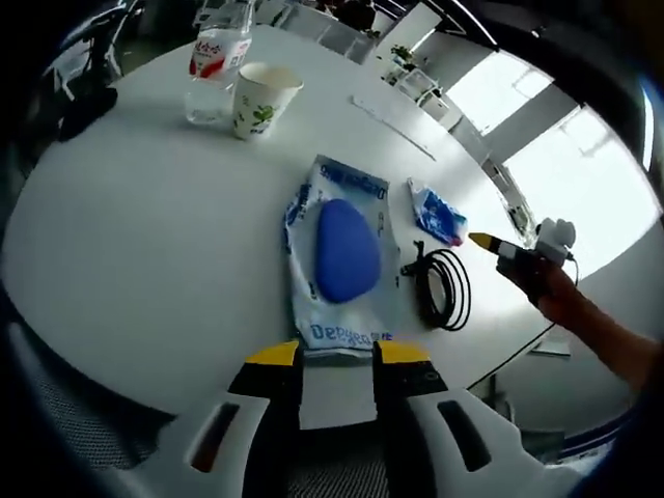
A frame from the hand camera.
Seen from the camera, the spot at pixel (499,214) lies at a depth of 88 centimeters.
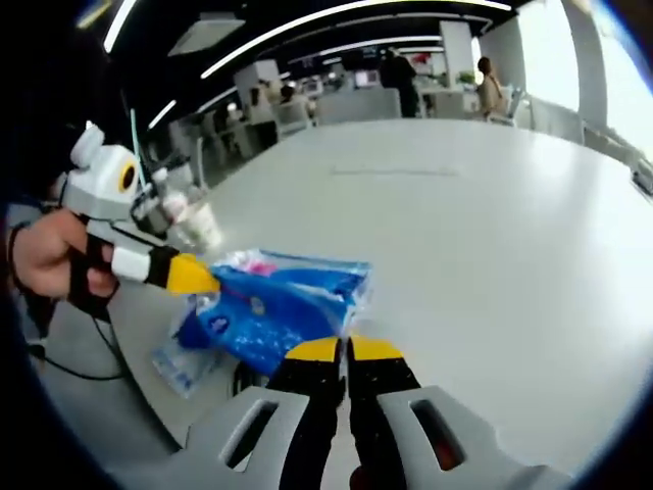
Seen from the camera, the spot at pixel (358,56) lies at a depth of 237 centimeters.
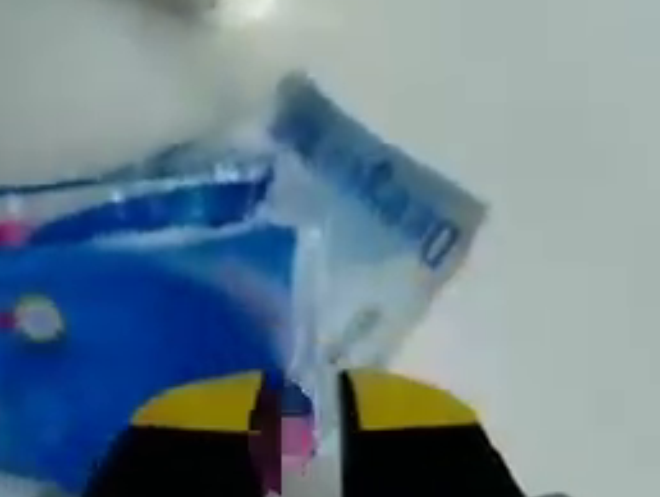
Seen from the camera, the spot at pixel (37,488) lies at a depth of 14 centimeters.
